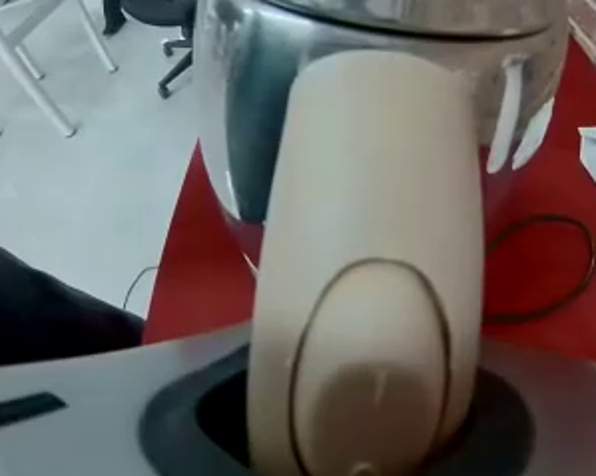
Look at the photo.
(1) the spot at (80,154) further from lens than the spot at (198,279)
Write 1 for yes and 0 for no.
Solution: 1
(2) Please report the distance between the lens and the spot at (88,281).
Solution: about 106.7 cm
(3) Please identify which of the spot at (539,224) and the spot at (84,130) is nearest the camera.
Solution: the spot at (539,224)
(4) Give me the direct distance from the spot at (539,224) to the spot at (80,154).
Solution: about 171.9 cm
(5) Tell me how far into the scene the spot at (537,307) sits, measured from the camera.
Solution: about 21.5 cm
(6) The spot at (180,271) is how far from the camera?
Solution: about 26.2 cm
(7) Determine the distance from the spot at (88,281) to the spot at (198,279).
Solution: about 108.4 cm
